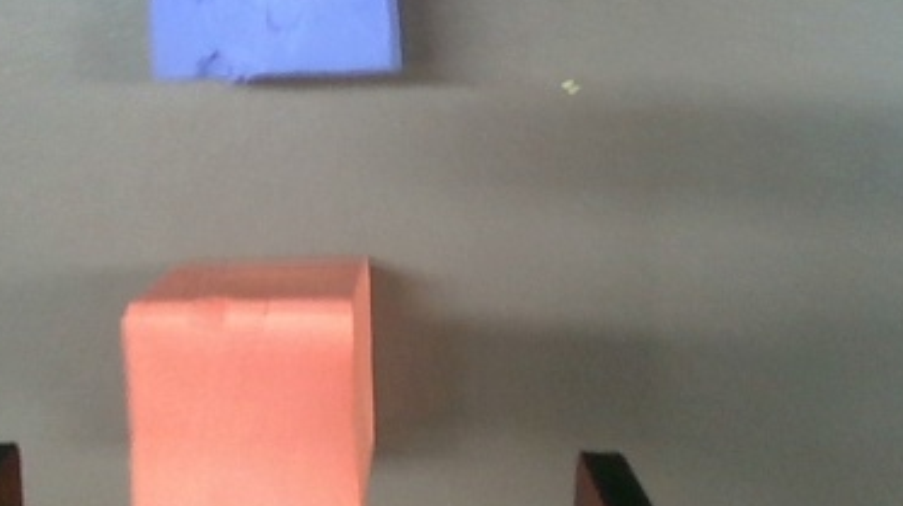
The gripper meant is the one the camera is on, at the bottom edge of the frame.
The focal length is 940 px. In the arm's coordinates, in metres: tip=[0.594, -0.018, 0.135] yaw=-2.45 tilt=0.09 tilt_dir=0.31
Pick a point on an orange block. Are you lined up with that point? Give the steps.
Orange block: pixel (245, 354)
Spot straight below the gripper: (344, 372)
Gap right in the picture ≈ -0.026 m
Gap up in the picture ≈ 0.005 m
Picture right, in the arm's axes = (cos(yaw), sin(yaw)) = (cos(-2.45), sin(-2.45)) = (-0.770, -0.638)
Picture up, in the arm's axes = (-sin(yaw), cos(yaw)) = (0.638, -0.770)
Move = gap right × picture right + gap up × picture up = -0.026 × (-0.770, -0.638) + 0.005 × (0.638, -0.770) = (0.023, 0.013) m
Goal = tip + move = (0.594, -0.018) + (0.023, 0.013) = (0.617, -0.005) m
Length of the move = √(0.023² + 0.013²) = 0.026 m
Lined up (within 0.02 m)? 0.026 ≥ 0.02, so no
